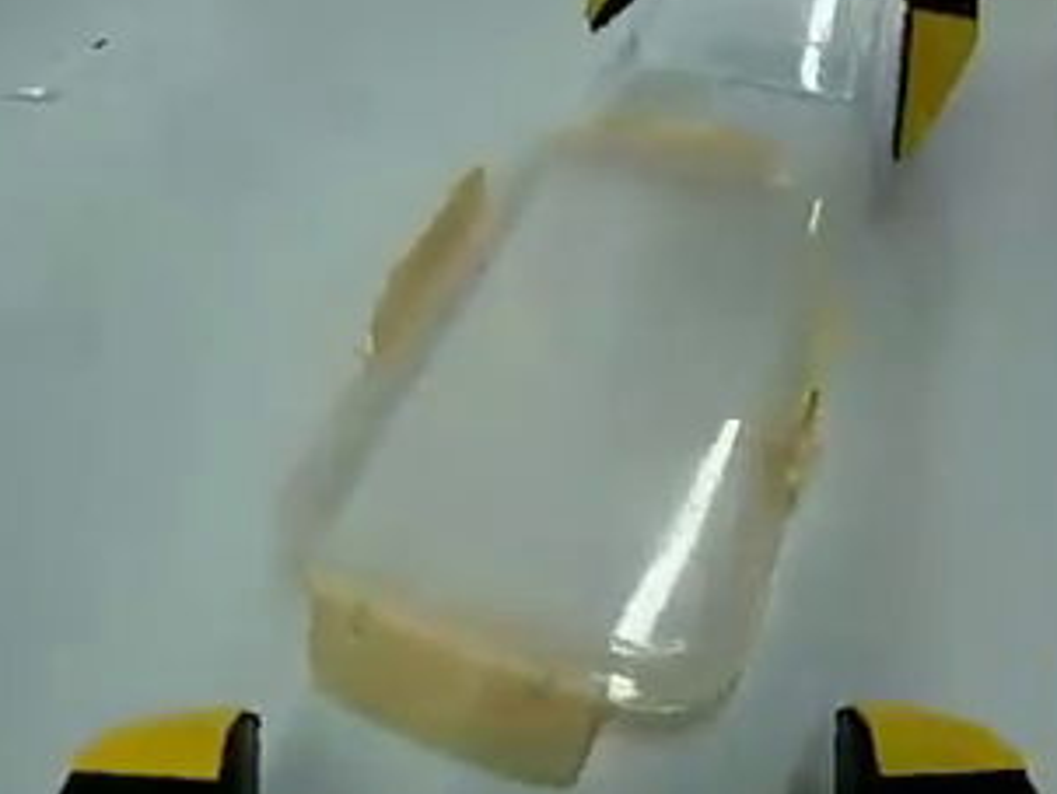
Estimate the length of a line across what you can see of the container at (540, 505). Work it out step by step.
Physical size: about 12.8 cm
Edges: (385, 285), (815, 420)
Apparent size = sqrt((815 - 385)^2 + (420 - 285)^2) = 451 px
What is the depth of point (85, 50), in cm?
35.4
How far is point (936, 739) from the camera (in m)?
0.092
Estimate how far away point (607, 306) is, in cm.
21.0
